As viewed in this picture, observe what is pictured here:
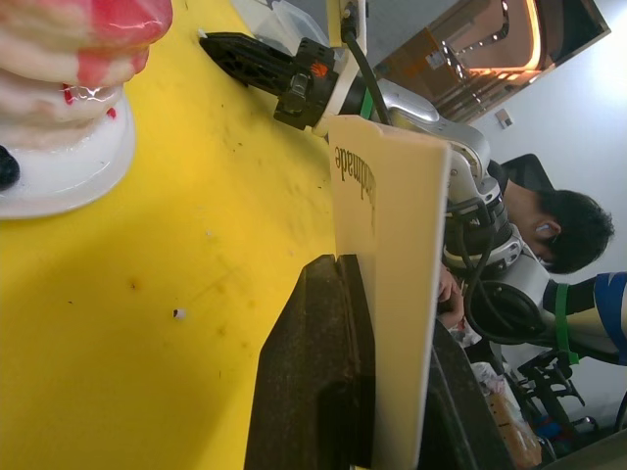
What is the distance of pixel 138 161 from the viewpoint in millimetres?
178

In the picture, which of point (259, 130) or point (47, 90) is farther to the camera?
point (259, 130)

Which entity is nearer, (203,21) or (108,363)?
(108,363)

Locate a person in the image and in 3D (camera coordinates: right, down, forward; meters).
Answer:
[563,229], at (0.581, -0.007, 0.886)

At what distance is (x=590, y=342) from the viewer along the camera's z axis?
31.9 cm

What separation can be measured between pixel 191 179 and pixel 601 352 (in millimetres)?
349

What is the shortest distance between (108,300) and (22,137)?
2.28 inches

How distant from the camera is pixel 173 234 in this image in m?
0.172

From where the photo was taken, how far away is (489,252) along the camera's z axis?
339mm

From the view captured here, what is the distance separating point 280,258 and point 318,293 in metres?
0.164

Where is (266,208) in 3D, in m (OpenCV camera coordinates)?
(-0.031, -0.016, 0.252)

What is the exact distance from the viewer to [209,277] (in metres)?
0.176

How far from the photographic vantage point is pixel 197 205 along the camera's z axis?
19.7 cm

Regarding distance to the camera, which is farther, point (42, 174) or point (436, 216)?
point (42, 174)

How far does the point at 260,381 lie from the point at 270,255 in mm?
168

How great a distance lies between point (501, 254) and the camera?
0.346 metres

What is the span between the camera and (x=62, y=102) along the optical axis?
115 millimetres

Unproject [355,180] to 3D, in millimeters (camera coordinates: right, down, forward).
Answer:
(8, -10, 76)
